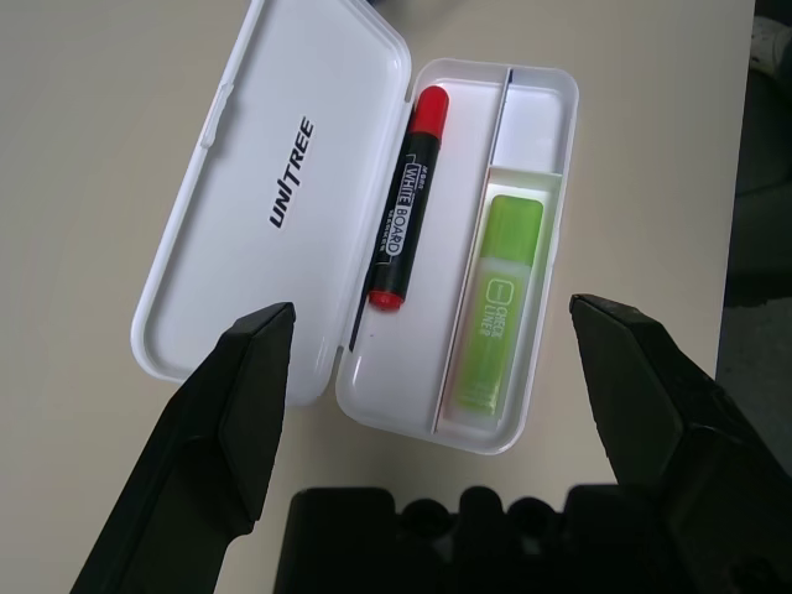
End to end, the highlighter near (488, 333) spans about 11.0 cm.
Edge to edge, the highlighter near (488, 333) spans 2.5 cm.
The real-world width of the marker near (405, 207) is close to 1.9 cm.
